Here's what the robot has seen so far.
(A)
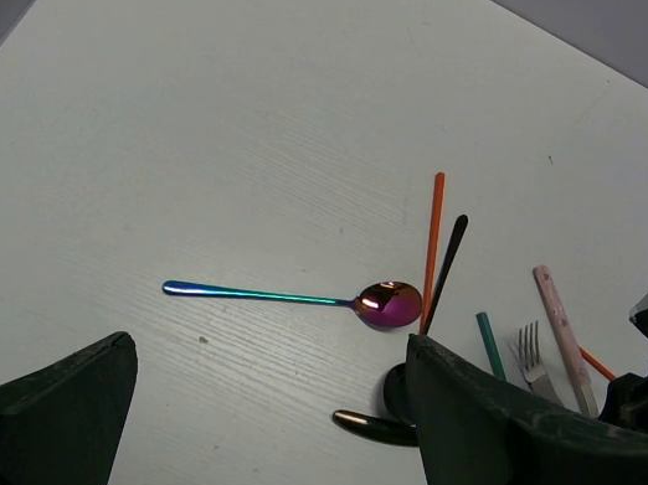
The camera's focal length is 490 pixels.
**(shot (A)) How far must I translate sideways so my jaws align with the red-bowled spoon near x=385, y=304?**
8.5 cm to the right

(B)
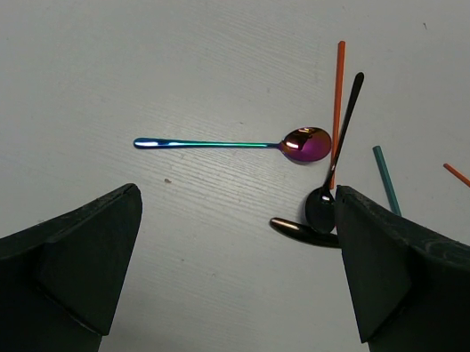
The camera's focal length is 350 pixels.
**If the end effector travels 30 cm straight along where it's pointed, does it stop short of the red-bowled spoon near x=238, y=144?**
No

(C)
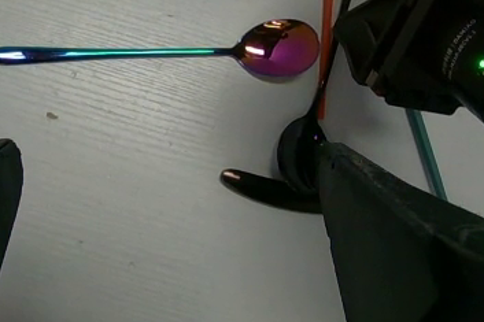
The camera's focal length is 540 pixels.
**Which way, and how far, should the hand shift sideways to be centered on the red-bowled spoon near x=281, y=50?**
6.6 cm to the right

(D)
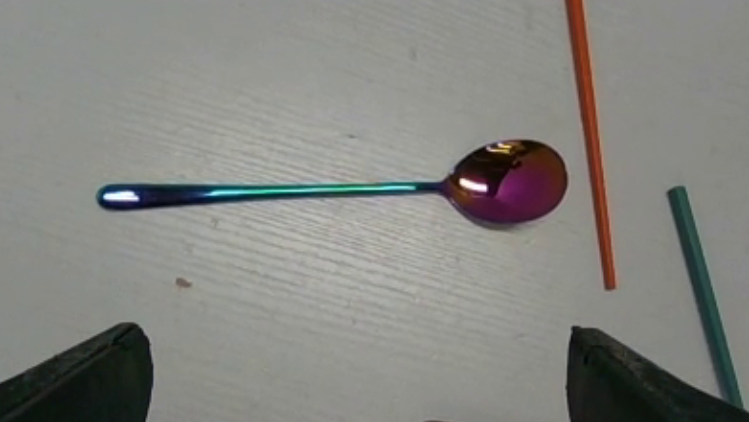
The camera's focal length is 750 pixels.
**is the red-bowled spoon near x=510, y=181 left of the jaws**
No

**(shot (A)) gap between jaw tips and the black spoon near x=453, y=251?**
34.5 cm

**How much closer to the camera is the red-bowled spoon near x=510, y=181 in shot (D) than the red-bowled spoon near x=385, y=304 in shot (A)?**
5.4 cm

